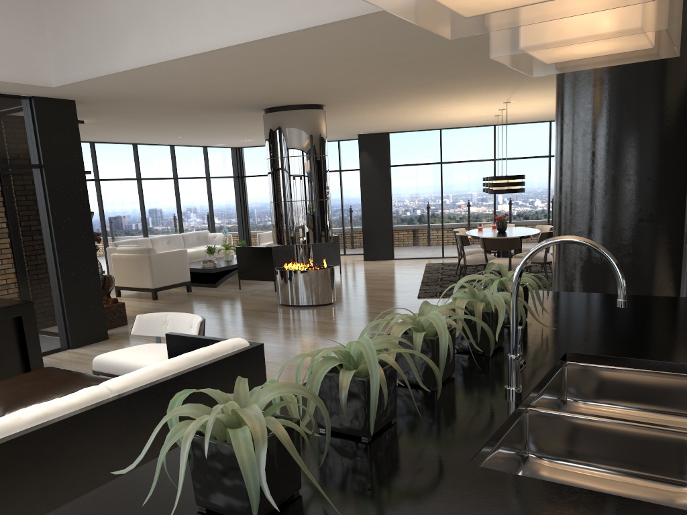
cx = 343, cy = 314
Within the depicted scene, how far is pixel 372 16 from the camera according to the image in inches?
155

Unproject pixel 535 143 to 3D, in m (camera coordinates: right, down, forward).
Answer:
(3.95, -3.52, 12.18)

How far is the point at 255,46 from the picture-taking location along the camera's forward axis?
4.59 metres

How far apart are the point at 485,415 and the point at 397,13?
1.02m

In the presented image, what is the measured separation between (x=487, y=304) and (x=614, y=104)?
2.23 meters

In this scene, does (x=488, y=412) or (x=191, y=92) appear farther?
(x=191, y=92)

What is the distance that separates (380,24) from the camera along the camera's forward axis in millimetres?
4155

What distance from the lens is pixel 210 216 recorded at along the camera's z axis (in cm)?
1395

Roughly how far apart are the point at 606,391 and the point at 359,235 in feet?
41.9

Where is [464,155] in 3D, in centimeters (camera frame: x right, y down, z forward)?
(256, -334, 1250)

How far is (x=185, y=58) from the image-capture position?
4.86 meters

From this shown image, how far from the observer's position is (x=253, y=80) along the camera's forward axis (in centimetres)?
599

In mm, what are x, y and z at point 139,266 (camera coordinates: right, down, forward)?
(-3326, -779, 9673)

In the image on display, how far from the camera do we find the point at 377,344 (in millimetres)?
1430

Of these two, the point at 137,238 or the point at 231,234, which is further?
the point at 231,234

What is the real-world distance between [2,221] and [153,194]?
667cm

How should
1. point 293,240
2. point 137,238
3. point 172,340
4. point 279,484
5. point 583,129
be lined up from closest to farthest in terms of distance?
1. point 279,484
2. point 583,129
3. point 172,340
4. point 293,240
5. point 137,238

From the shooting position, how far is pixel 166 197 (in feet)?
42.0

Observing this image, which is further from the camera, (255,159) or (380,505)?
(255,159)

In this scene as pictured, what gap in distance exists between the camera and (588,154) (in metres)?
3.61

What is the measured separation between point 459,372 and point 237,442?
1.00 m

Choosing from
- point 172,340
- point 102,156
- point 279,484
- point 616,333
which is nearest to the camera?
point 279,484

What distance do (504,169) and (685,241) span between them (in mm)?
5954
